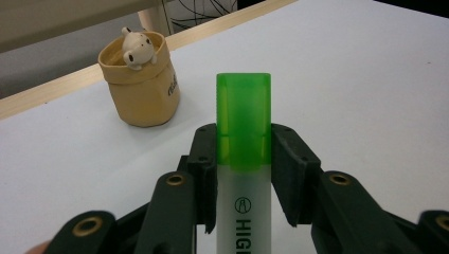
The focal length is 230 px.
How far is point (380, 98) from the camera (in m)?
0.293
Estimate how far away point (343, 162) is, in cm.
23.3
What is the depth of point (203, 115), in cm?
28.8
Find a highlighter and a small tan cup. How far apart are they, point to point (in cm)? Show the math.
Highlighter: pixel (244, 88), depth ≈ 8.9 cm
Small tan cup: pixel (144, 89), depth ≈ 22.7 cm
Gap across the image ≈ 9.0 cm
Depth gap = 22.7 - 8.9 = 13.8 cm
Distance = √(gap across the image² + depth gap²) = √(9.0² + 13.8²) = 16.5 cm
